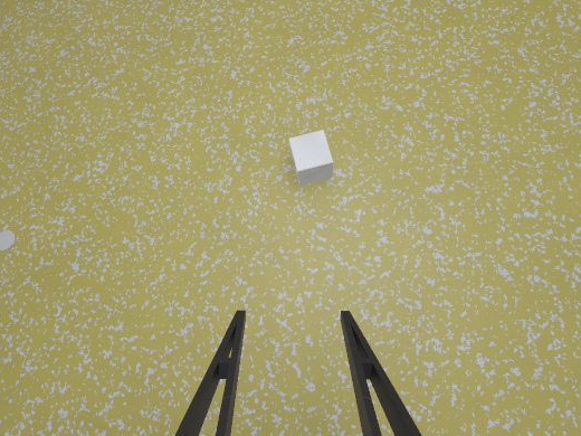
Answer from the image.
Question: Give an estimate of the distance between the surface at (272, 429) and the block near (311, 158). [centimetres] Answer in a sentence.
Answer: The Euclidean distance from the surface at (272, 429) to the block near (311, 158) measures 25 centimeters.

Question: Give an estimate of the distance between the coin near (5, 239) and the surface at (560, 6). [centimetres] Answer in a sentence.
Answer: The Euclidean distance from the coin near (5, 239) to the surface at (560, 6) measures 70 centimeters.

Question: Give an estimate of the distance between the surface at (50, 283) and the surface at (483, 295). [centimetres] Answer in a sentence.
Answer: The Euclidean distance from the surface at (50, 283) to the surface at (483, 295) measures 44 centimeters.

